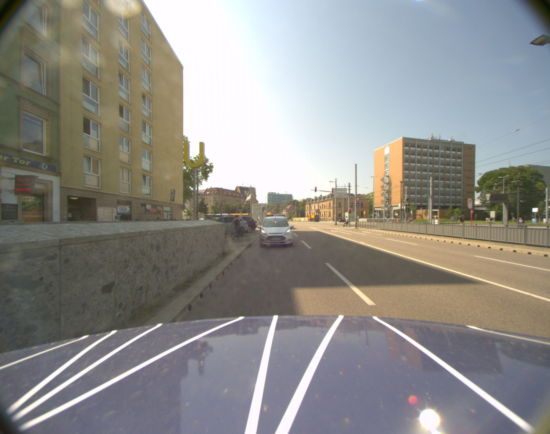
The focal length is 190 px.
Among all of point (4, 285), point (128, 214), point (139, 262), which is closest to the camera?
point (4, 285)

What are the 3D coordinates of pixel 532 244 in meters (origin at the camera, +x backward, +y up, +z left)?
(-8.43, -1.11, -11.19)

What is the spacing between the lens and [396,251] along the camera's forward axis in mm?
8994

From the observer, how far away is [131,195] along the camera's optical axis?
17454mm

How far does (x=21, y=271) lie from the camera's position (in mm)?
1558

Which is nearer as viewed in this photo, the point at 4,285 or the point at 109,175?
the point at 4,285

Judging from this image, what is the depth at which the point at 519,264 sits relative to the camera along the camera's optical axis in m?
6.79

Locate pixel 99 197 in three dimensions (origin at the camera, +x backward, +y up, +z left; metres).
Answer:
(-14.40, 1.63, 13.18)

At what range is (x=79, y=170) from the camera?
12830mm

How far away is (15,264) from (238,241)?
1167 centimetres

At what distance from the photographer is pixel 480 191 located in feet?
253

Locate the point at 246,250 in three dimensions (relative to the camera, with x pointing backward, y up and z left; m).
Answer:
(-9.27, -1.52, 1.43)

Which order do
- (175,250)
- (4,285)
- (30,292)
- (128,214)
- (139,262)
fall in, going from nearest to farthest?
(4,285), (30,292), (139,262), (175,250), (128,214)

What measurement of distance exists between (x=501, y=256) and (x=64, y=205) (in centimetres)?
2340

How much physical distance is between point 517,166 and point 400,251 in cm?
10261

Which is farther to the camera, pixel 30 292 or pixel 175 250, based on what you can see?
pixel 175 250

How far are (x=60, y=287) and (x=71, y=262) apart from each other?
0.24m

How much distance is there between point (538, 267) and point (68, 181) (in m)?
22.9

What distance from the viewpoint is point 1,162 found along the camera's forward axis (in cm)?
922

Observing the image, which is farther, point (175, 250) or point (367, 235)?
point (367, 235)

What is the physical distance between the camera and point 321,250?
9325 mm

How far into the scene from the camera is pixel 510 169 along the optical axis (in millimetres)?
68630

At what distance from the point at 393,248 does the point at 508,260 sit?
12.6 ft
